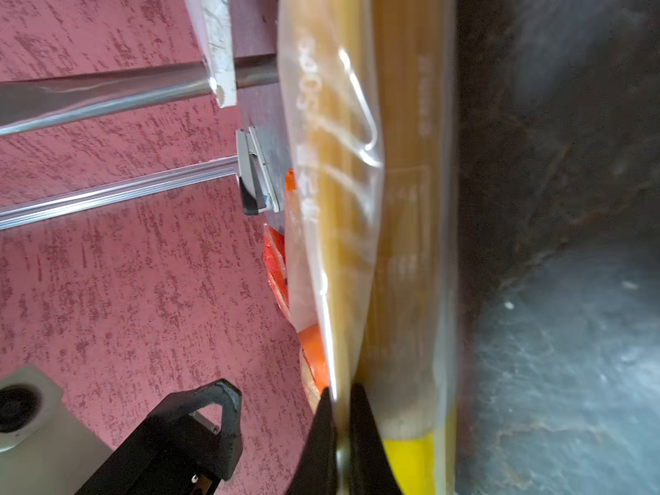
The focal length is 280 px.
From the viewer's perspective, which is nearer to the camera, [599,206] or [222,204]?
[599,206]

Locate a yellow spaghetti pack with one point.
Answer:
[402,215]

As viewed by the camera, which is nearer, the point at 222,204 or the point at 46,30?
the point at 46,30

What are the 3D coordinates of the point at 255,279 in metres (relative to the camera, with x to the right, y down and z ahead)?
(-0.202, 0.081, 0.771)

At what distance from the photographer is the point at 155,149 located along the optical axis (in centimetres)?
68.1

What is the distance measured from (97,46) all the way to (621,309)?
65.2cm

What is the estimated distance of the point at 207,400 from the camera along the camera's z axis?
17.0 cm

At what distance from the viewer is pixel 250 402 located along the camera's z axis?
69.1 centimetres

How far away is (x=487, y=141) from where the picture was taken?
89 millimetres

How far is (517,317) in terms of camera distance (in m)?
0.101

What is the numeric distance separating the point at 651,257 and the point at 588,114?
3.4 cm

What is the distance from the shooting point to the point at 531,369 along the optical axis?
0.333ft

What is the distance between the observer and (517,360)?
0.106 meters

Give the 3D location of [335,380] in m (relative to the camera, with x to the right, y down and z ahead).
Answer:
(0.002, 0.035, 0.078)

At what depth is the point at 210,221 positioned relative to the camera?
78.9cm

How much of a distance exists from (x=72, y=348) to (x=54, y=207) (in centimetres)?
32.2

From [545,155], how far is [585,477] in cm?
10.4

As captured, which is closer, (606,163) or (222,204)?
(606,163)
